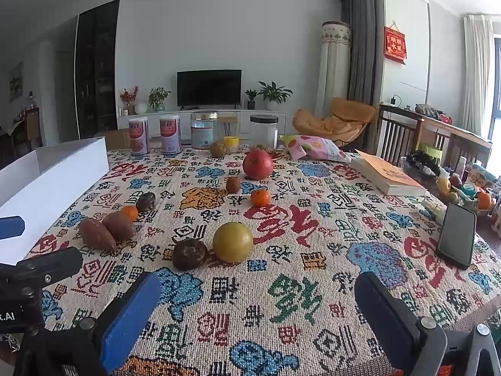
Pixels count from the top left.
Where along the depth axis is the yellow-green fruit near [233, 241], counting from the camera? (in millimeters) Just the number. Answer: 267
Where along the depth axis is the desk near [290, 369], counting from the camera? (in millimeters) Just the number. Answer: 164
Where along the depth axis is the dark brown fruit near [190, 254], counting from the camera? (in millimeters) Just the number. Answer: 263
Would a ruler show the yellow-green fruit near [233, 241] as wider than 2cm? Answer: Yes.
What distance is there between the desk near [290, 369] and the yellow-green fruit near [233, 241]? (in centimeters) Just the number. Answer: 15.5
